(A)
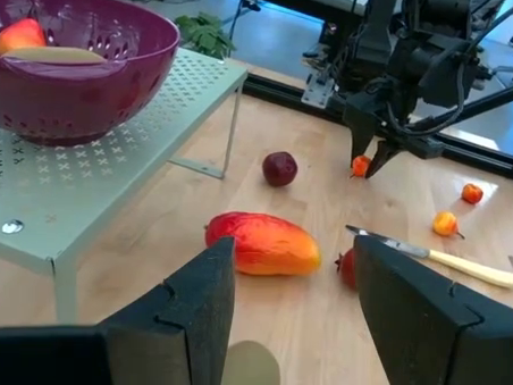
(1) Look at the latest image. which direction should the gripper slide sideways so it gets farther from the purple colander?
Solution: Right.
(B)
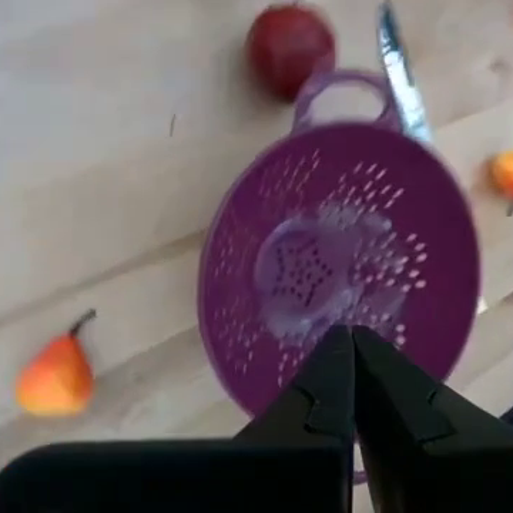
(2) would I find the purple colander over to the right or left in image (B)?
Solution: Right.
